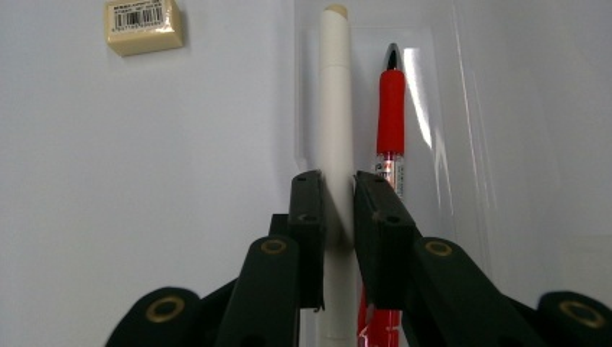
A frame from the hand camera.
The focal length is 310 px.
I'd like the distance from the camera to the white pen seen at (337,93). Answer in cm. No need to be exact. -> The depth is 10 cm.
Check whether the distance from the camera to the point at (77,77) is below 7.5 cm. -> No
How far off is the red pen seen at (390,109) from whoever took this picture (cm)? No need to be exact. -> 14 cm, roughly.
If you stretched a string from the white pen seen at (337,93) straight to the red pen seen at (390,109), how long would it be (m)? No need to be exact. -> It's about 0.05 m.
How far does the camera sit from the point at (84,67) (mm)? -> It's roughly 157 mm from the lens.
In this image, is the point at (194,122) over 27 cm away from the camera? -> No
